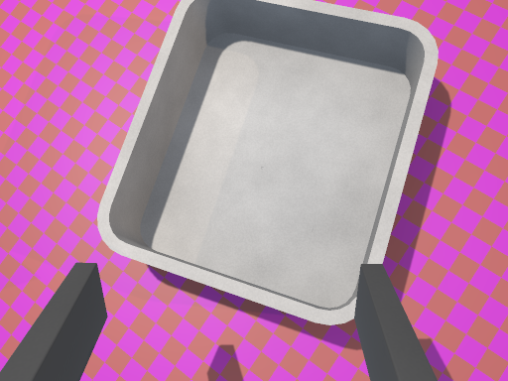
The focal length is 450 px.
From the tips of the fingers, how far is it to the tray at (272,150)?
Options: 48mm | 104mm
104mm
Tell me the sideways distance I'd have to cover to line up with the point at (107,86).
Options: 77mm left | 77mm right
77mm left
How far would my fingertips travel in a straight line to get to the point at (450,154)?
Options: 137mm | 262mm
137mm
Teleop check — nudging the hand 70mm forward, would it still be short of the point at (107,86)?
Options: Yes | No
Yes
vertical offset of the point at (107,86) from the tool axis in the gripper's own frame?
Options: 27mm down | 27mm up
27mm up
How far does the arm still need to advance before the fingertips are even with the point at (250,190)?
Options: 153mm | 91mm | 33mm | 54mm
91mm
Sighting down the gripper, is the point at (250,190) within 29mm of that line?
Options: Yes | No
Yes
